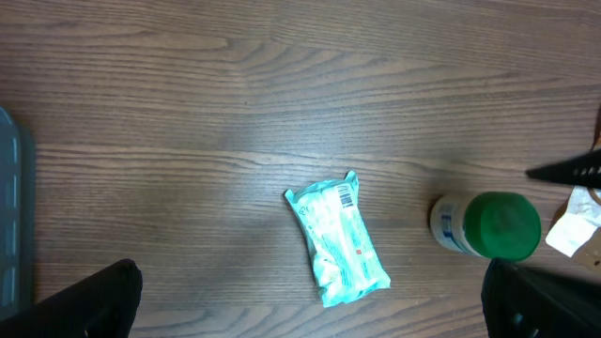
Would the claim 'the barcode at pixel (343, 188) sits to the left of the green-lidded jar from the camera's view' be accurate?
Yes.
If I exchange the positions of the green-lidded jar and the barcode, which way does the green-lidded jar travel in this photo, left or right?
Left.
